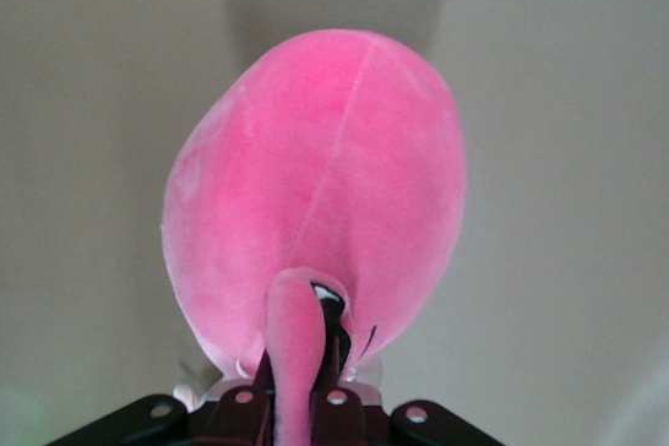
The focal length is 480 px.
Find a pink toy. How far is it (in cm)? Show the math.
Location: (319, 177)
Opposite edges: (174, 164), (413, 316)
Apparent span = sqrt((413 - 174)^2 + (316 - 164)^2) = 283 px
Physical span: about 11.8 cm
Depth = focal length * physical span / apparent span = 480 * 11.8 / 283 = 20.0 cm
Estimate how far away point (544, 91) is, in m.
0.353
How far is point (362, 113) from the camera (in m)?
0.198
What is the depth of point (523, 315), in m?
0.448
